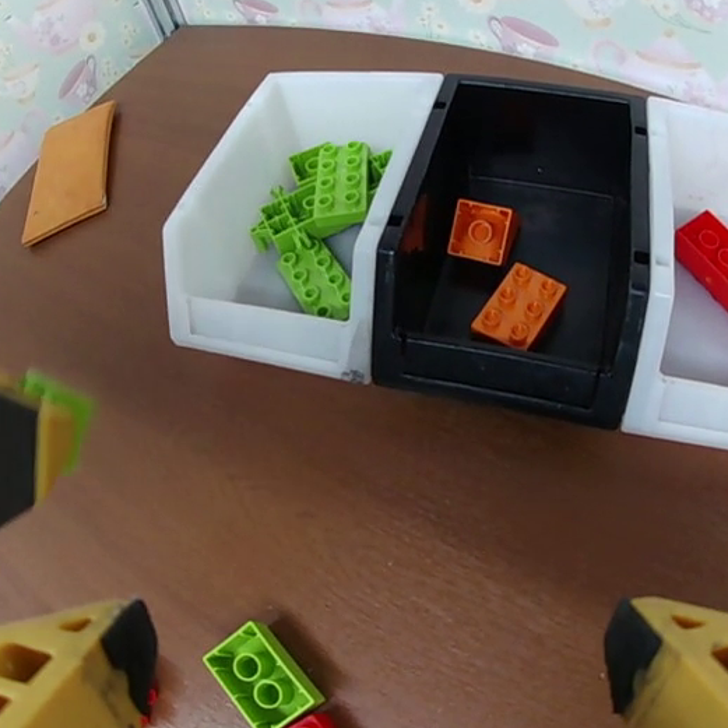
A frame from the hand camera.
Question: Which side of the red studded plastic brick at (x=720, y=260), right or left in the image, would need padding to protect it from a sideways knock against the green lego at (x=249, y=665)? Answer in JSON.
Answer: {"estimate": "left"}

Question: To get the green lego at (x=249, y=665) out of the picture by the shortest sideways route, do I slide it right or left? Answer in JSON.
Answer: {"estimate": "left"}

Question: Sweeping your gaze down the frame from its upper edge, which would you notice first, the green lego at (x=249, y=665) or the red studded plastic brick at (x=720, y=260)? Answer in JSON.
Answer: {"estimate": "the red studded plastic brick"}

Question: If your eyes travel up the frame, which of the green lego at (x=249, y=665) or the red studded plastic brick at (x=720, y=260) is the final one they meet? Answer in JSON.
Answer: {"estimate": "the red studded plastic brick"}

